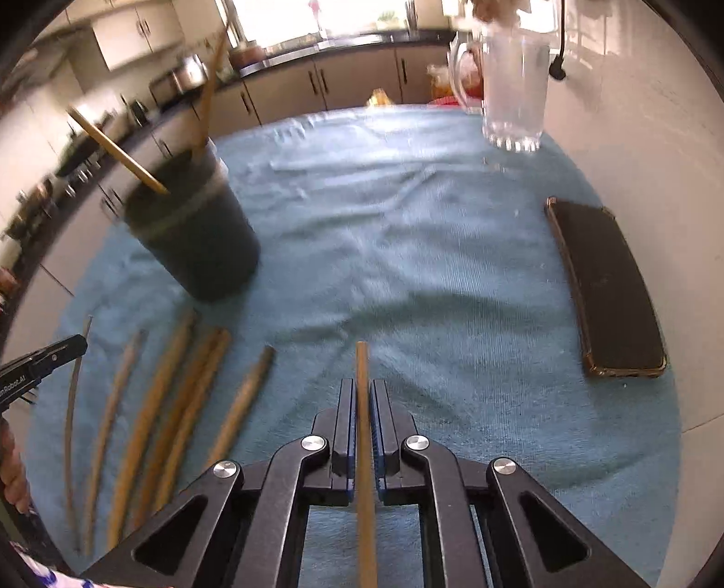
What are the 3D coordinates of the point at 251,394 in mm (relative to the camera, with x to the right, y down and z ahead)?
(-65, 59, 151)

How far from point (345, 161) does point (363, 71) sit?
112.6 cm

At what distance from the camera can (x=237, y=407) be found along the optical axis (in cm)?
14.5

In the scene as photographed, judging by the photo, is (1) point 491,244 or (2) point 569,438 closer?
(2) point 569,438

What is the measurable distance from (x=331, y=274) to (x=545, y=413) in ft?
0.530

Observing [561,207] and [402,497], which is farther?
[561,207]

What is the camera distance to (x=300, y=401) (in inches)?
5.77

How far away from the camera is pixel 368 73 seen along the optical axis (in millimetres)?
1005

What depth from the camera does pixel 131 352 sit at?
18.5 cm

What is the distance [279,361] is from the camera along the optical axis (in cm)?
16.3

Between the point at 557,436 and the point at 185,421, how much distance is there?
0.723ft

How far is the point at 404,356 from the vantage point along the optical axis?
6.04 inches

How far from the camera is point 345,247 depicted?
209mm

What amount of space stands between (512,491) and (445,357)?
0.100 metres

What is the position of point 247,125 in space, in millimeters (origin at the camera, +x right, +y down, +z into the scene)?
(-615, -932, 1249)

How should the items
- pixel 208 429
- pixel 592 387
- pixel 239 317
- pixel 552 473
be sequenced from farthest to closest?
pixel 239 317 > pixel 208 429 > pixel 592 387 > pixel 552 473

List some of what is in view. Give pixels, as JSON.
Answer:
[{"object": "black phone", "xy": [602, 285]}, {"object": "clear glass mug", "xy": [514, 82]}]

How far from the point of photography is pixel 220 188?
0.518 ft
